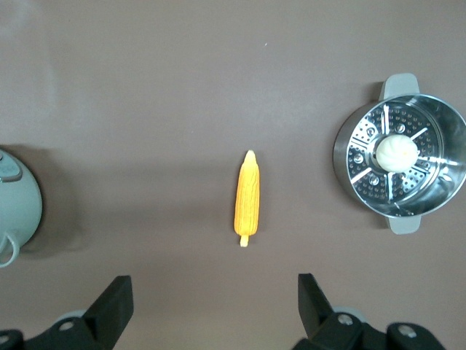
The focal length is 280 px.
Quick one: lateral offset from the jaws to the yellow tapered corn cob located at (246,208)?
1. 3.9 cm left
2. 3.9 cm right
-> 2
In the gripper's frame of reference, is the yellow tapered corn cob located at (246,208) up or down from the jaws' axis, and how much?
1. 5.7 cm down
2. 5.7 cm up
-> 1
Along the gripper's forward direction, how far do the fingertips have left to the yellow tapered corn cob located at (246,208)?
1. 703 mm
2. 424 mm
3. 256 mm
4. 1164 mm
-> 2
